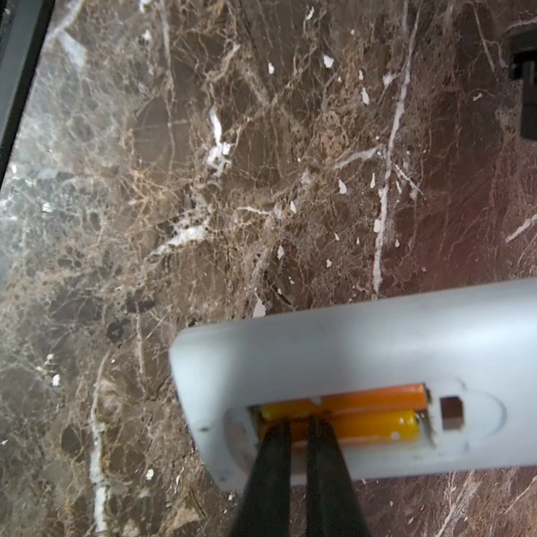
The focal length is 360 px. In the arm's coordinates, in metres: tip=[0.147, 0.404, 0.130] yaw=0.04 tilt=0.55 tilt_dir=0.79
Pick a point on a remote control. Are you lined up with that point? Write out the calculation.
Remote control: at (479, 329)
Spot straight below the gripper: (207, 314)
Offset right in the picture ≈ 0.035 m
Offset up in the picture ≈ 0.032 m, after correcting for the viewing angle (in raw pixels, the point is below the landing spot)
Picture right, in the arm's axes = (cos(yaw), sin(yaw)) = (cos(0.04), sin(0.04)) = (0.999, 0.040)
Picture up, in the arm's axes = (-sin(yaw), cos(yaw)) = (-0.040, 0.999)
Move = offset right × picture right + offset up × picture up = 0.035 × (0.999, 0.040) + 0.032 × (-0.040, 0.999) = (0.034, 0.033) m
New position = tip + move = (0.147, 0.404) + (0.034, 0.033) = (0.181, 0.437) m
Length of the move = √(0.034² + 0.033²) = 0.047 m
Lined up (within 0.02 m)? 0.047 ≥ 0.02, so no
